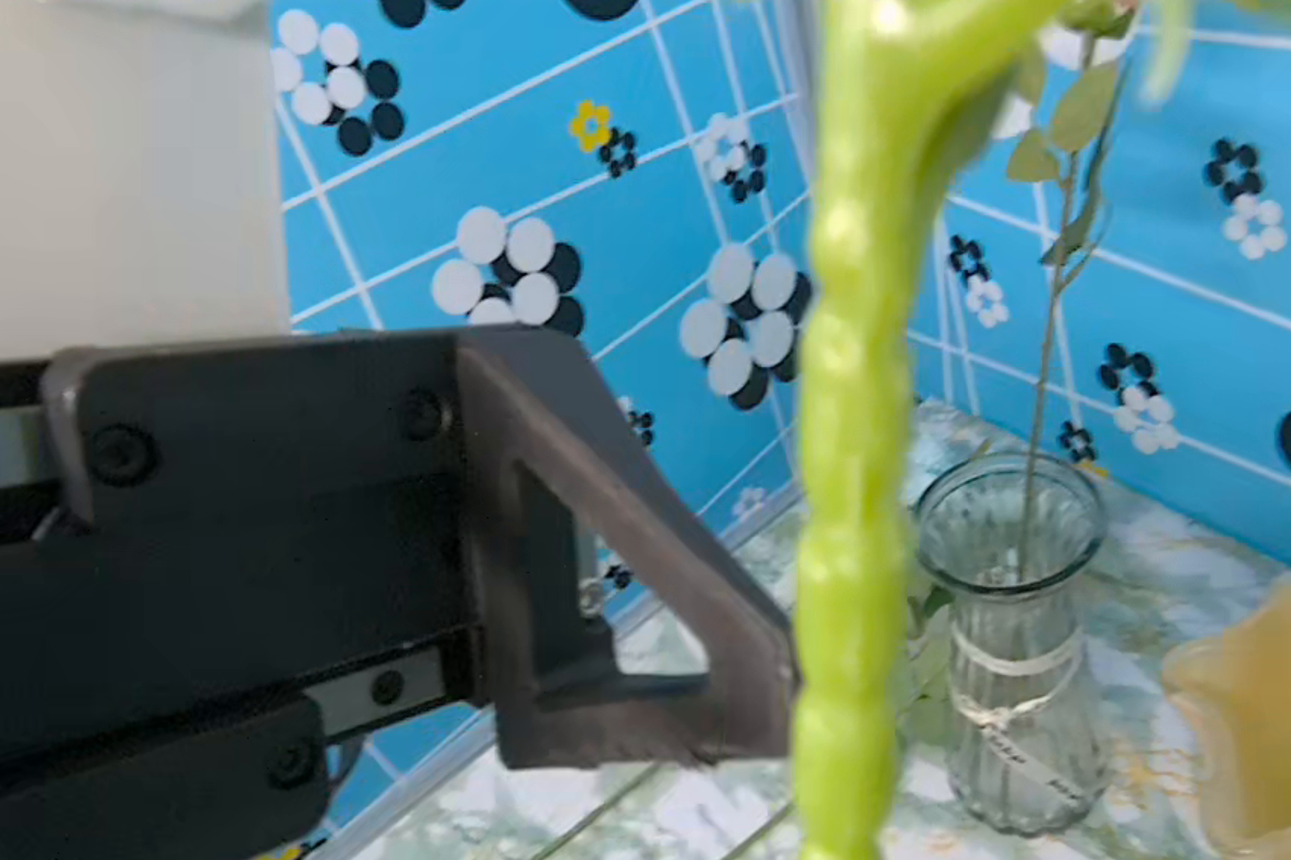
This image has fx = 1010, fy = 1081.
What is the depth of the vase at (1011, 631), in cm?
56.9
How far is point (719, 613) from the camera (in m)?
0.129
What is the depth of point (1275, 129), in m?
0.569
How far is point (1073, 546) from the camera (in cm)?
49.9
